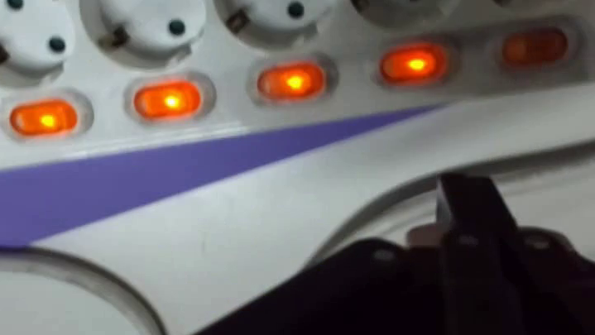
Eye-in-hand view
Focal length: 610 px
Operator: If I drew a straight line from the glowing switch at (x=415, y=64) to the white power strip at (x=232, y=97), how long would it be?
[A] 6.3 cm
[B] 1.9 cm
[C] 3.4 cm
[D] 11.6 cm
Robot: A
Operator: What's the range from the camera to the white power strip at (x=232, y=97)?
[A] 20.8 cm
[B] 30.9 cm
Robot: A
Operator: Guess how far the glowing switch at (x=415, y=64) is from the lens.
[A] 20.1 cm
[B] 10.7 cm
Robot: A
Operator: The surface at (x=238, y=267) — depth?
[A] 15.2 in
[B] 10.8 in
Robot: B
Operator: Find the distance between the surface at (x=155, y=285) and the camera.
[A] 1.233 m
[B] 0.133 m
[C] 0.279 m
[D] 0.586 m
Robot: C
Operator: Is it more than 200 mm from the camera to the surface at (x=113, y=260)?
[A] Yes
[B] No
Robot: A
